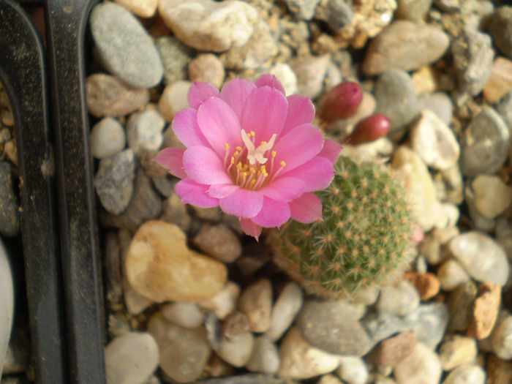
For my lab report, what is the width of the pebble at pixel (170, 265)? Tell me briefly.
My estimate is 0.015 metres.
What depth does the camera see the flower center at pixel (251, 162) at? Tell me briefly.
Close to 0.116 metres.
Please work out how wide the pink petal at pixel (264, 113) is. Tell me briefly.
It's about 0.007 metres across.
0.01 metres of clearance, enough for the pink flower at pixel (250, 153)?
No
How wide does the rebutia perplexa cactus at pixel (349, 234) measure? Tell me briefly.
Maybe 0.027 metres.
